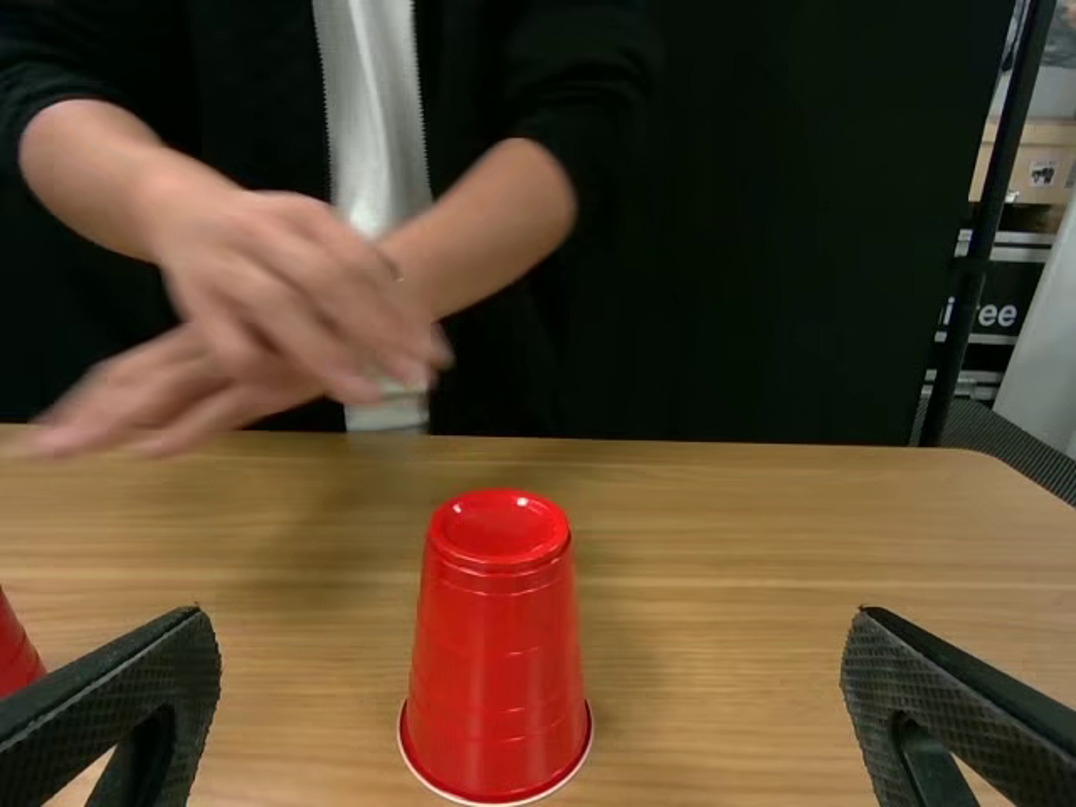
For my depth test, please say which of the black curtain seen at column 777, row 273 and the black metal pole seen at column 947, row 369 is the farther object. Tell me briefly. The black metal pole is further away.
